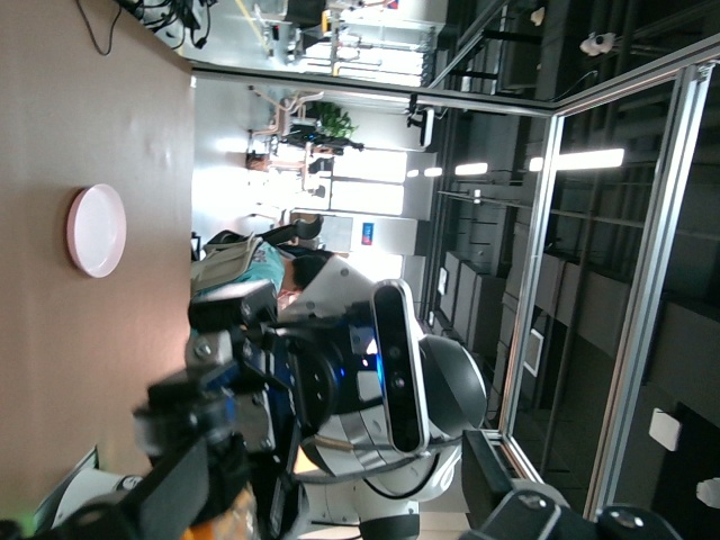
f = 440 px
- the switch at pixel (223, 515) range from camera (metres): 0.17
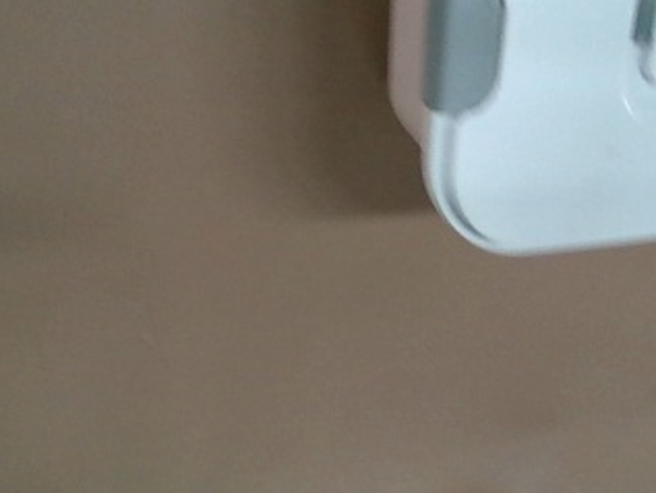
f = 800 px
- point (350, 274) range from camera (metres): 0.59
